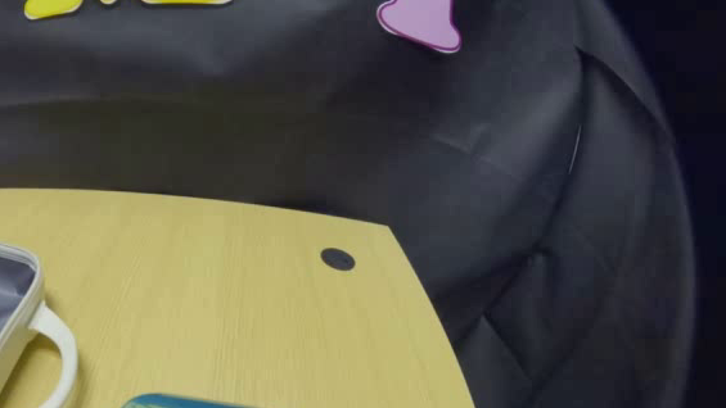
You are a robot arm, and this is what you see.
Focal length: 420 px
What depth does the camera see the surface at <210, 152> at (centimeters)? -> Around 66.7 cm
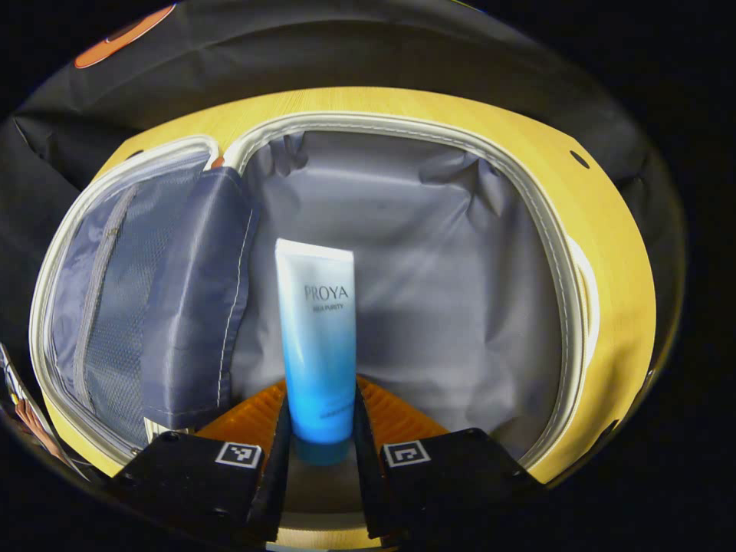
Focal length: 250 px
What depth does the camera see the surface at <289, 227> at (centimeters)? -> Around 16.8 cm
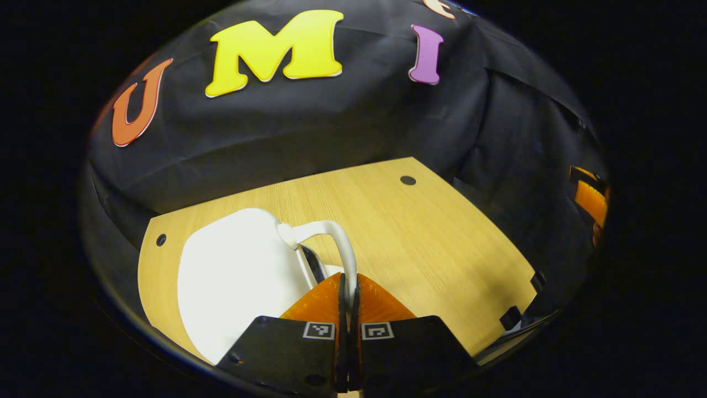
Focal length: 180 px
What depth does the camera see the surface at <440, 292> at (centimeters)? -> Around 28.4 cm
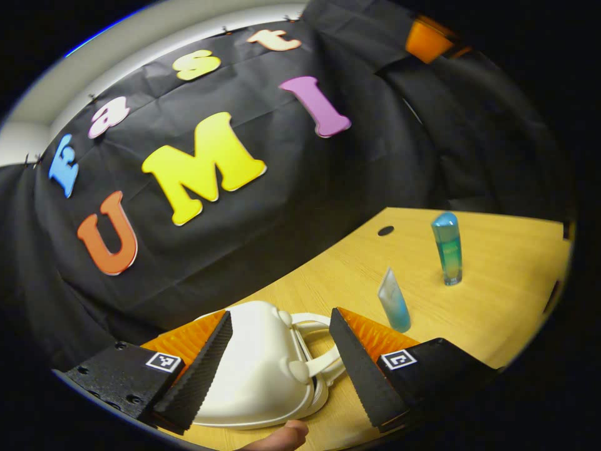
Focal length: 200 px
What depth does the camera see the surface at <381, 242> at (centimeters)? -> Around 49.6 cm
